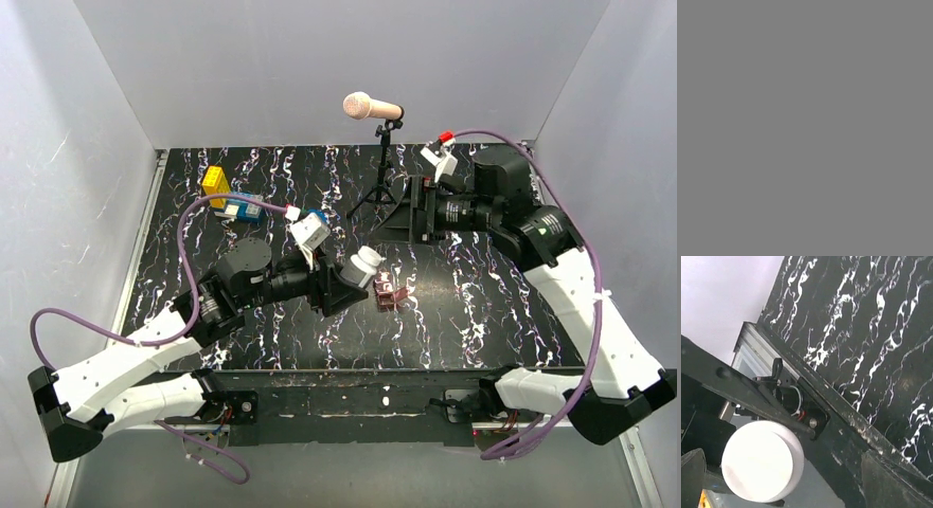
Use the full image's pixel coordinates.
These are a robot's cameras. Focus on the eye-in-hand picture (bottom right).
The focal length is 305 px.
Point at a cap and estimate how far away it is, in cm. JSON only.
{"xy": [763, 461], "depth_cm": 17.2}
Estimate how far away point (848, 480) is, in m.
0.56
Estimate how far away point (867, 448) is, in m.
0.54
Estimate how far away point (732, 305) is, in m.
0.79
